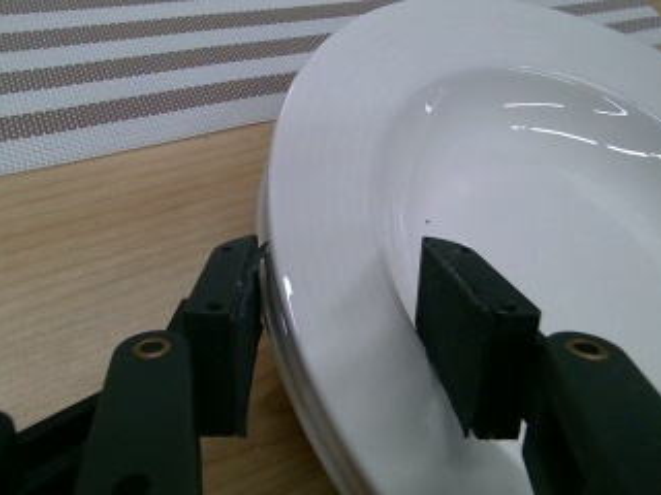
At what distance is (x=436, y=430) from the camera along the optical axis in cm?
8.1

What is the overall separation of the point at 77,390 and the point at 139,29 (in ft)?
0.50

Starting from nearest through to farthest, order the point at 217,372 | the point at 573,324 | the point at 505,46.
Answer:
the point at 217,372
the point at 573,324
the point at 505,46

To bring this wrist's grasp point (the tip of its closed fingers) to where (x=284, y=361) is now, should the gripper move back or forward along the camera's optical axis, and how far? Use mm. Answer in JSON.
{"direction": "back", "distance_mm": 25}

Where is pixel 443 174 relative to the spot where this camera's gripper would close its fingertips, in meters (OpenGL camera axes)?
(0.036, 0.033, -0.044)

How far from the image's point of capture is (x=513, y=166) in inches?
6.90

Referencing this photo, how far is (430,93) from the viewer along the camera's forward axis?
14.5cm

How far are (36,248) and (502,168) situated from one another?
0.538 ft

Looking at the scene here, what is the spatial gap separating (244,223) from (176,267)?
1.12 inches

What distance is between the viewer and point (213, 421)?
7.2cm

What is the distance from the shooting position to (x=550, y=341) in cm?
6.9

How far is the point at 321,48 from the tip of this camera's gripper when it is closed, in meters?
0.07

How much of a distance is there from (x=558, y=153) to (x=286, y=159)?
5.15 inches

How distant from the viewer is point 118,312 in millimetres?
130

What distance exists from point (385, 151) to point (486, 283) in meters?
0.05

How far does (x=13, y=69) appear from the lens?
0.16 meters

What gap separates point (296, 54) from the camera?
21.0cm

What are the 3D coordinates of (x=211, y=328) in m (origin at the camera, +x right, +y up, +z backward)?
(-0.019, -0.013, -0.069)

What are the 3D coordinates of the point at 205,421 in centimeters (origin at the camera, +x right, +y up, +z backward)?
(-2.1, -2.9, -7.2)

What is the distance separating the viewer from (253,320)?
0.08 m

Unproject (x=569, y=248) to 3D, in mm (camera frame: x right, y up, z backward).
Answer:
(86, 0, -167)

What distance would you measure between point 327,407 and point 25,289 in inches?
4.04

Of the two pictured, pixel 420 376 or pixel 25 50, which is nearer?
pixel 420 376

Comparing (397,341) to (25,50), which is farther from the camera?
(25,50)

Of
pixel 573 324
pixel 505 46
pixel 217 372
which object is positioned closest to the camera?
pixel 217 372

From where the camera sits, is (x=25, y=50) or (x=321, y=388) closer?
(x=321, y=388)

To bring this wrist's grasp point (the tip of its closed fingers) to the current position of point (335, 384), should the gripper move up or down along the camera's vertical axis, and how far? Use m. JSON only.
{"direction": "down", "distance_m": 0.017}
